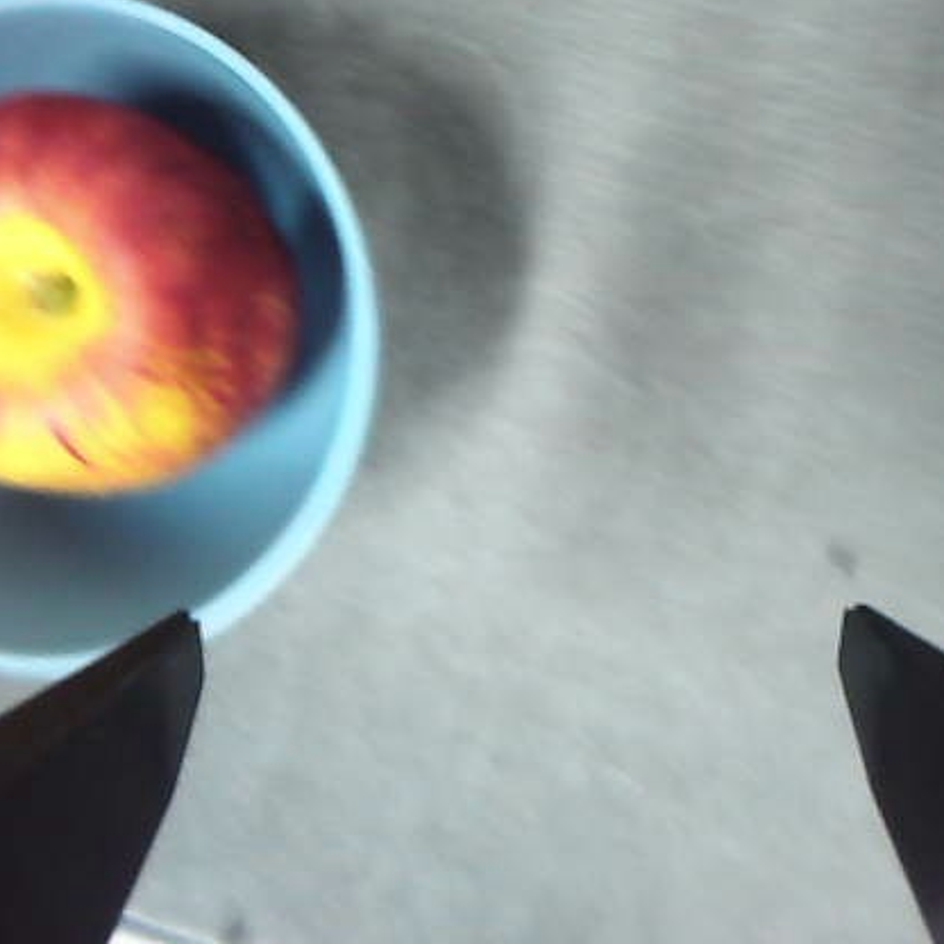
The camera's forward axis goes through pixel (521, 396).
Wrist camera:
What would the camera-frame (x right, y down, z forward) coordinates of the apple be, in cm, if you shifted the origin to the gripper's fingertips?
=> (-7.6, -4.4, 5.2)
